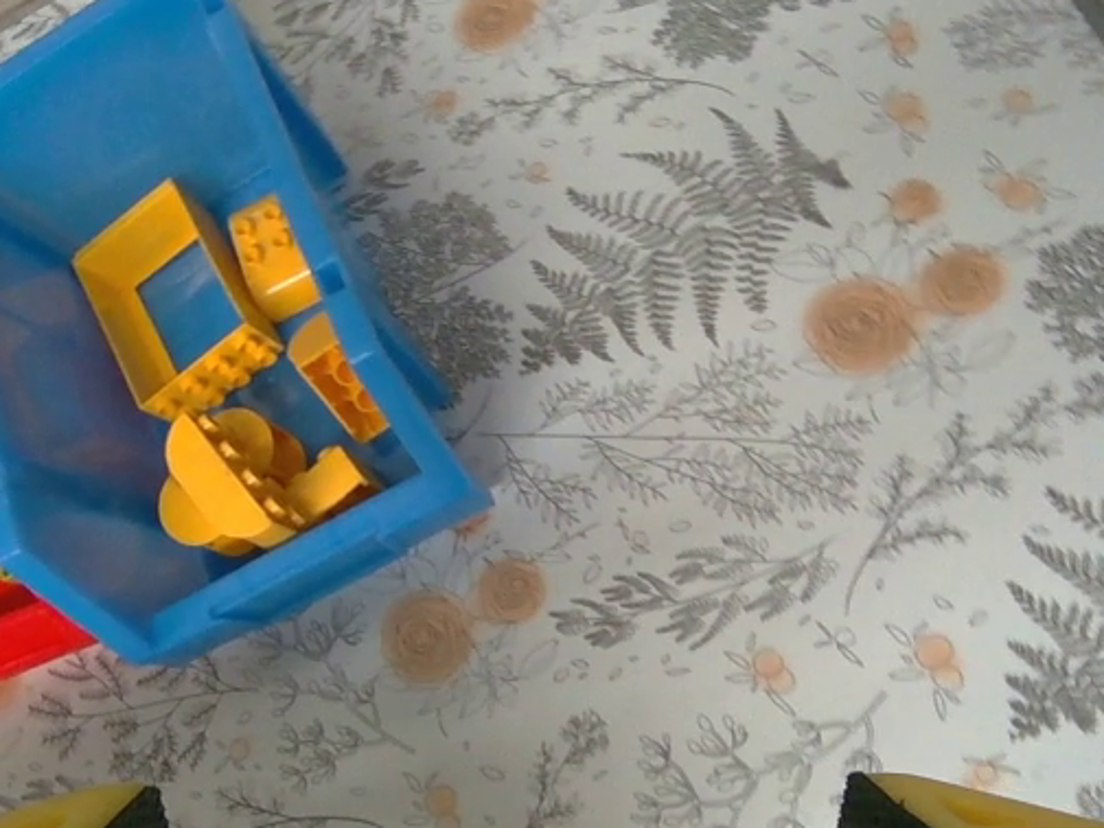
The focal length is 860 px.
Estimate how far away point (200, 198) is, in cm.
42.8
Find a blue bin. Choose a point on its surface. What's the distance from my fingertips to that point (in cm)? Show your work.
Where the fingertips would meet: at (503, 818), depth ~ 9.3 cm
Blue bin: at (152, 88), depth ~ 36.9 cm
Ahead = object depth - fingertip depth = 36.9 - 9.3 = 27.6 cm
Right of the fingertips ~ -15.0 cm
Down from the fingertips ~ -21.1 cm
Straight-line distance = sqrt(ahead**2 + right**2 + down**2) = sqrt(27.6**2 + (-15.0)**2 + (-21.1)**2) = 37.8 cm
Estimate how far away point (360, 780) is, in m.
0.35
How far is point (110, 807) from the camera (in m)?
0.08
